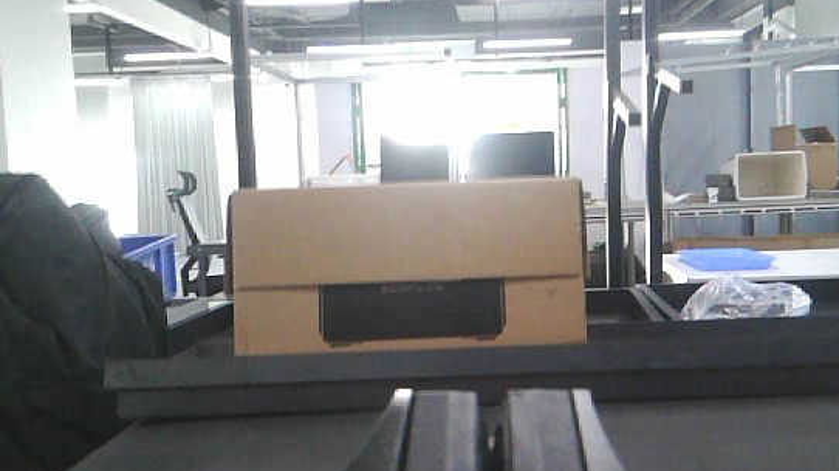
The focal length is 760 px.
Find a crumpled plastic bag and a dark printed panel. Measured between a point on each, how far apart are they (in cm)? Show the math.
Crumpled plastic bag: pixel (745, 299), depth ~ 171.2 cm
Dark printed panel: pixel (414, 312), depth ~ 100.2 cm
Gap across the image ~ 68.7 cm
Depth gap = 171.2 - 100.2 = 71.0 cm
Distance = sqrt(gap across the image**2 + depth gap**2) = sqrt(68.7**2 + 71.0**2) = 98.8 cm
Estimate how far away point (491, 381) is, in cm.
98.6
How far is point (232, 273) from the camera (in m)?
0.997
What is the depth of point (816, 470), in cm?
75.6
